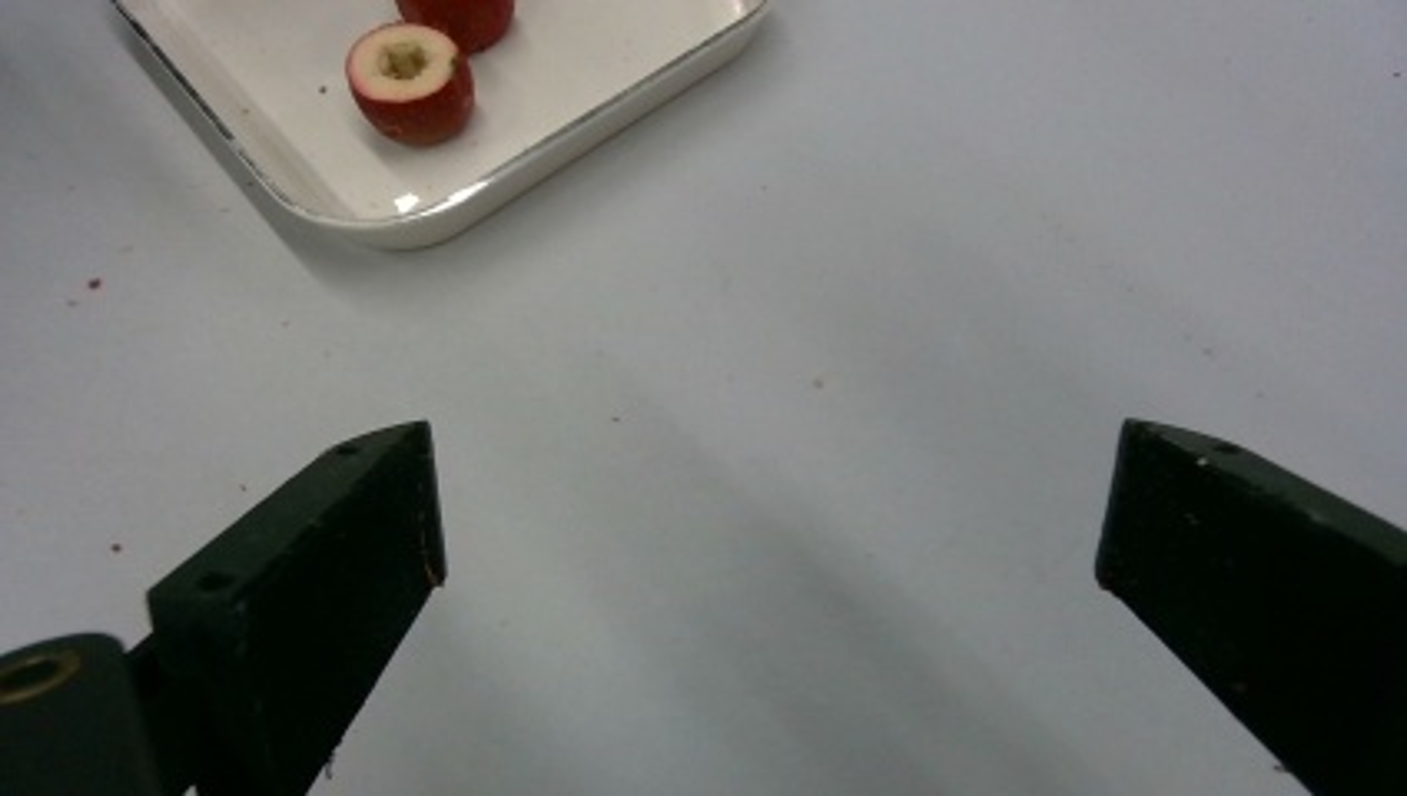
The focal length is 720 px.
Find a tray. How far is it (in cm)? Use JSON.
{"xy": [592, 58], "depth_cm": 20.0}
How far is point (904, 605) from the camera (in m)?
0.145
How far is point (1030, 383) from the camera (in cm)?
16.7
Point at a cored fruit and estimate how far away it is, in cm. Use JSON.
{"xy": [406, 64], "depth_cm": 17.9}
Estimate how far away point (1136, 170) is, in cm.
19.6
